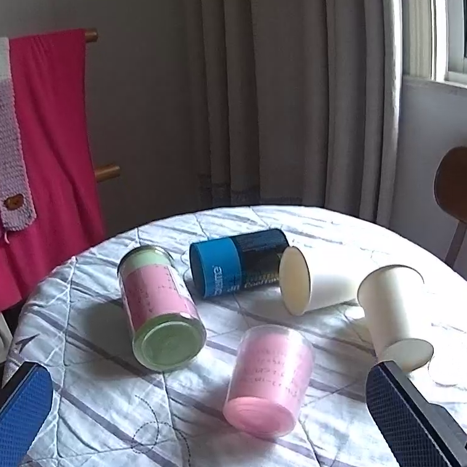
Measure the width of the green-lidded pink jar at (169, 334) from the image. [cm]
6 centimeters
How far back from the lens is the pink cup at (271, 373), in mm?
256 millimeters
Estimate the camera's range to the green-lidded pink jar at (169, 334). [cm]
32 centimeters
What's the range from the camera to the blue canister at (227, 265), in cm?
40 centimeters
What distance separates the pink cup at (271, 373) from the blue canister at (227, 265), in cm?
17 centimeters
